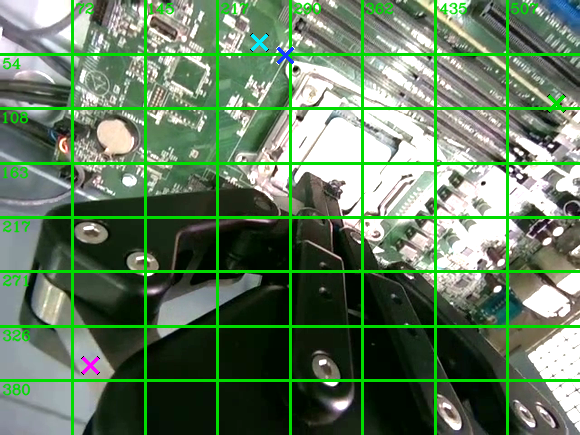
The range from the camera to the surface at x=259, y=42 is 17.4 centimeters.
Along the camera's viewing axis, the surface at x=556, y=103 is 18.4 centimeters out.
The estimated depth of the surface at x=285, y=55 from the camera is 17.7 centimeters.
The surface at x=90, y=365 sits 6.5 centimeters from the camera.
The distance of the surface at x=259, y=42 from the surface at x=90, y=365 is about 15.8 centimeters.
